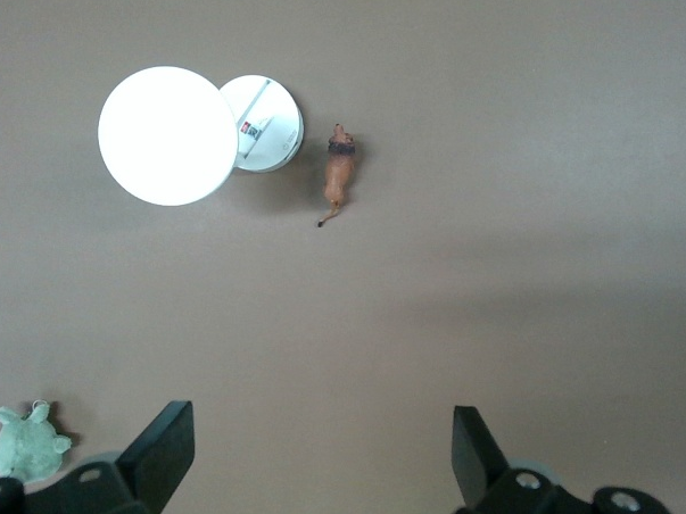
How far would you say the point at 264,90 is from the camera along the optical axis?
55.8 centimetres

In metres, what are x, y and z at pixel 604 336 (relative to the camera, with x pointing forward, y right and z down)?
(0.604, 0.367, 0.111)

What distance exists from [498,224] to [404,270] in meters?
0.141

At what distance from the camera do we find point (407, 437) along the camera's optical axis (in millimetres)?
634

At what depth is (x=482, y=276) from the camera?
60.2 centimetres

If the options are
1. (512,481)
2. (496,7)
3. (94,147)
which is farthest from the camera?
(94,147)

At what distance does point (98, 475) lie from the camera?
106 mm

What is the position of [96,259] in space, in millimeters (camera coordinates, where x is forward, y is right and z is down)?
(624, -347, 4)

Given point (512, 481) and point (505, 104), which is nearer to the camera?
point (512, 481)

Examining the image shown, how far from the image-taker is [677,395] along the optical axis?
2.000ft

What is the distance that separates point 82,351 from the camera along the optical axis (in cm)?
64.1

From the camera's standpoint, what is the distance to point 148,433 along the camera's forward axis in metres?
0.127

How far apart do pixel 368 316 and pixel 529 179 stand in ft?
0.940

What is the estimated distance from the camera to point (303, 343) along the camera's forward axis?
624 millimetres

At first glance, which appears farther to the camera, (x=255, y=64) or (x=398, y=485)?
(x=398, y=485)

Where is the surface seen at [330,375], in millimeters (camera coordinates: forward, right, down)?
(628, -18, 170)

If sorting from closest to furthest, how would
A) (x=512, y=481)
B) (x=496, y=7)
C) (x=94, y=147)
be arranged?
(x=512, y=481) → (x=496, y=7) → (x=94, y=147)

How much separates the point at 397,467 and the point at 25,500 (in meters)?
0.613

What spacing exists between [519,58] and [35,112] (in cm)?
64.7

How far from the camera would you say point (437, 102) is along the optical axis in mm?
578

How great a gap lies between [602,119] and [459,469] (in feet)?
1.915

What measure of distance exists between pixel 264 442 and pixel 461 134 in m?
0.518

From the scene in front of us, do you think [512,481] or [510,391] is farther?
[510,391]
